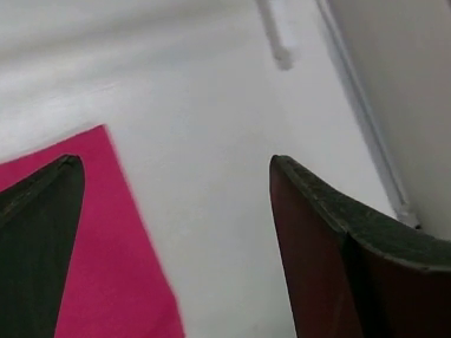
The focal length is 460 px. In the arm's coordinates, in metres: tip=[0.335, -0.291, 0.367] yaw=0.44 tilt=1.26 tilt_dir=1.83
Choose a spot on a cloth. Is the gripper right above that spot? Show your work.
Cloth: pixel (119, 333)
Spot straight below the gripper: (10, 232)
Gap right in the image: about 0.113 m
Gap up in the image: about -0.098 m
Image right, in the arm's axes = (cos(yaw), sin(yaw)) = (cos(0.44), sin(0.44)) = (0.905, 0.426)
Image up, in the arm's axes = (-sin(yaw), cos(yaw)) = (-0.426, 0.905)
Move = gap right * image right + gap up * image up = 0.113 * (0.905, 0.426) + (-0.098) * (-0.426, 0.905) = (0.144, -0.041) m
Target = tip + move = (0.335, -0.291) + (0.144, -0.041) = (0.479, -0.332) m
Distance to move = sqrt(0.144^2 + (-0.041)^2) = 0.150 m
Lined up (within 0.02 m)? 0.150 >= 0.02, so no
